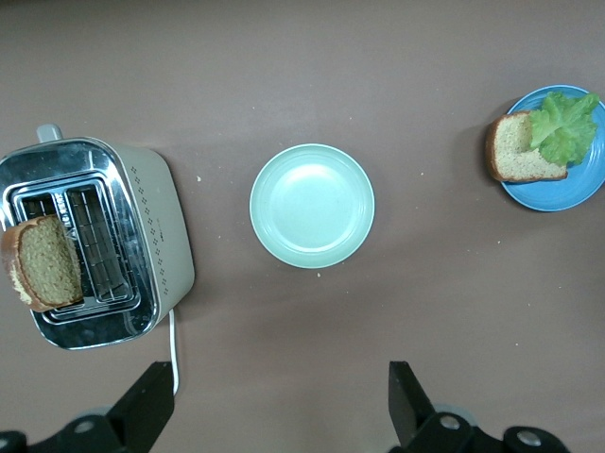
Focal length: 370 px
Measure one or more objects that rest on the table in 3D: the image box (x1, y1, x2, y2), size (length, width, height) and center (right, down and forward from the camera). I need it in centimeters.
- blue plate: [250, 143, 374, 268], [19.5, 19.3, 2.0], [1.6, -3.1, 59.8] cm

